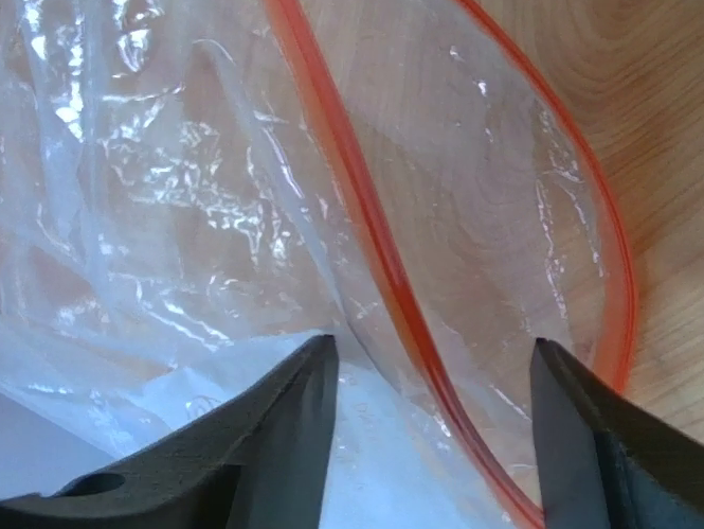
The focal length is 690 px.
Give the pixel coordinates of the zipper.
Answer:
[387,259]

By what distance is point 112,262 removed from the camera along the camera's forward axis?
0.196 m

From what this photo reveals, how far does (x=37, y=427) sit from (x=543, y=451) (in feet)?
1.520

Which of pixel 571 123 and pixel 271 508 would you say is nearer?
pixel 271 508

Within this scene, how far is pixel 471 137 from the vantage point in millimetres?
162

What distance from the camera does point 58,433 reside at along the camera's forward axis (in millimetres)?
505

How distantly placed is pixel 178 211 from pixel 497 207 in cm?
8.2

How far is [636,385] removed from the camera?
18.6 cm

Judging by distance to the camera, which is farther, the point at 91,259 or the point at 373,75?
the point at 91,259

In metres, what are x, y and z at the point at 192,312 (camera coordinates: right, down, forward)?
(-0.041, 0.012, 0.185)

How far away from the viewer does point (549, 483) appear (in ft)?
0.375

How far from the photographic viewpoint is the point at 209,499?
6.8 centimetres

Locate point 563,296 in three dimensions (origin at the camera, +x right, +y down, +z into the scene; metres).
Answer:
(0.056, 0.008, 0.175)

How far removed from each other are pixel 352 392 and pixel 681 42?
0.344 feet

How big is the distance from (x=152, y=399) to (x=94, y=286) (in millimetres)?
36

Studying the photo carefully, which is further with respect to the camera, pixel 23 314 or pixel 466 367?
pixel 23 314

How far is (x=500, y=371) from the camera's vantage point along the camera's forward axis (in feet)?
0.607

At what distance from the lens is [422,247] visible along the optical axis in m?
0.179
